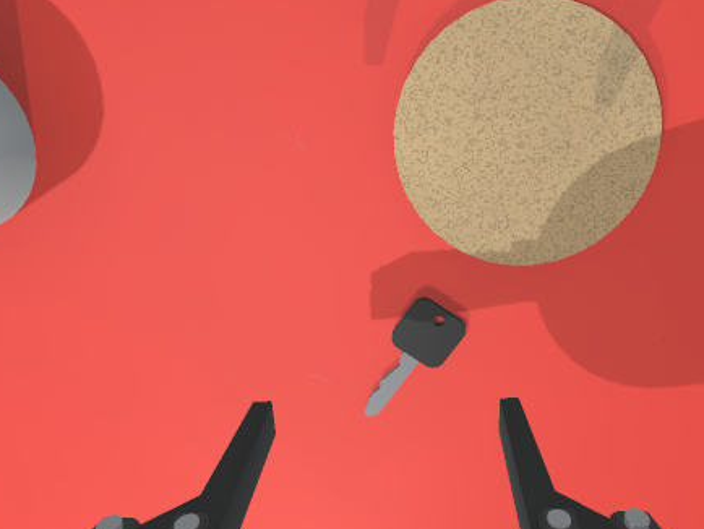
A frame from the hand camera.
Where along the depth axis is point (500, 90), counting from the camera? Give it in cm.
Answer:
16.9 cm from the camera.
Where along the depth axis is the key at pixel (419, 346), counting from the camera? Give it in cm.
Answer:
20.3 cm from the camera.
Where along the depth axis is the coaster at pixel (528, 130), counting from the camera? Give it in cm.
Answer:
17.1 cm from the camera.
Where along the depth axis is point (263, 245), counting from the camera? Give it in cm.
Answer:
20.4 cm from the camera.
